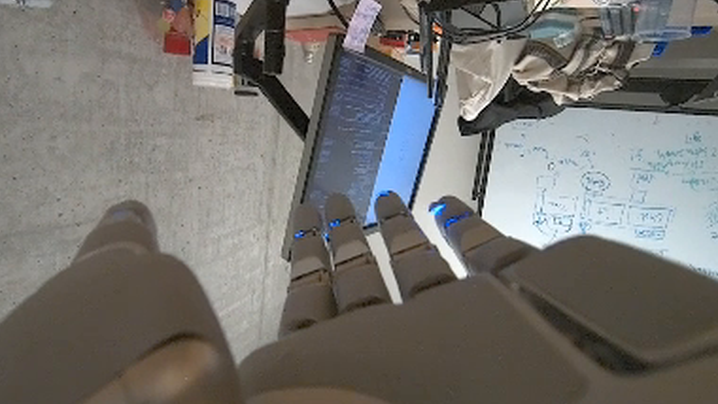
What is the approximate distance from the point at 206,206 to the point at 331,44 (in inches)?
36.75

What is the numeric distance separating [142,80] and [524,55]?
1064 millimetres

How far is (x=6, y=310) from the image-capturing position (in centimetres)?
80.9

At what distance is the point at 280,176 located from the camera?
1.877 m

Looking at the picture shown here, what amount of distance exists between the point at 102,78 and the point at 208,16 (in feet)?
1.006

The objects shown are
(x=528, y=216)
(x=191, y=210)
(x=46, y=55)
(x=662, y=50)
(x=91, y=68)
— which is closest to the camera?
(x=46, y=55)

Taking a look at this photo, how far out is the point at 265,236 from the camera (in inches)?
71.68

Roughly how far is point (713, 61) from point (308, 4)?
1.453m

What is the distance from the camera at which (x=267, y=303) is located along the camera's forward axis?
194.3 centimetres

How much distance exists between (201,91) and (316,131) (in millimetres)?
783

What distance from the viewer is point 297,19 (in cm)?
119.8

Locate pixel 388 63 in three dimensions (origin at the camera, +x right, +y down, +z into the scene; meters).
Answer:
(0.049, -0.251, 0.847)

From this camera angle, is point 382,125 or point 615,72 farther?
point 615,72

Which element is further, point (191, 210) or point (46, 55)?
point (191, 210)

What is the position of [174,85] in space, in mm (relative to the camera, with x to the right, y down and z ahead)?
(-565, -327, 1196)

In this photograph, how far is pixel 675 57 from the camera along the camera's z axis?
1712 mm

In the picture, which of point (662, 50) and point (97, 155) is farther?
point (662, 50)

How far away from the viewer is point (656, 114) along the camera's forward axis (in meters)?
1.774

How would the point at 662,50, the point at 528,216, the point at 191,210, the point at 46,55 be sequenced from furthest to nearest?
the point at 528,216 > the point at 662,50 > the point at 191,210 > the point at 46,55

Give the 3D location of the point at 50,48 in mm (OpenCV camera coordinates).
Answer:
(-690, -318, 825)

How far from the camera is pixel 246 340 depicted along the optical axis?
1.817 meters

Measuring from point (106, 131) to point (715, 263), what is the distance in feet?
6.870

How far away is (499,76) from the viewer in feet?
4.246
